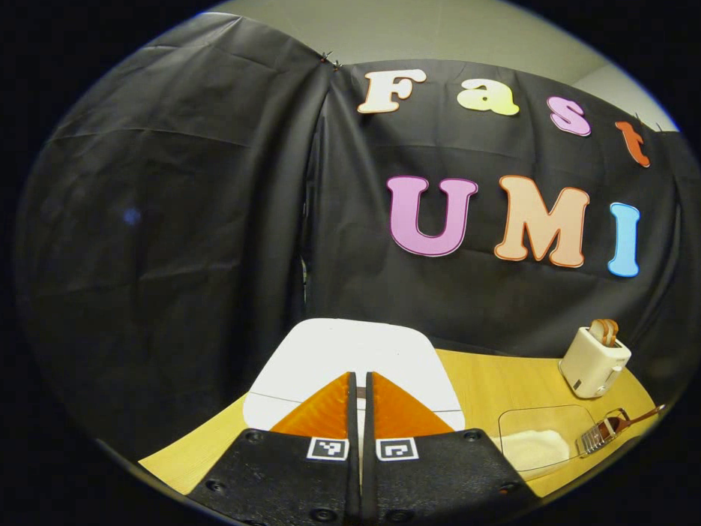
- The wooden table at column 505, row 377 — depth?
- 18.4 inches from the camera.
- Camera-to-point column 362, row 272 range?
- Somewhere near 32.6 inches.
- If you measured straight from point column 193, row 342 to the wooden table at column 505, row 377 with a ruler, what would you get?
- roughly 32.2 inches
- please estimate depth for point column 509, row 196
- About 23.1 inches from the camera.
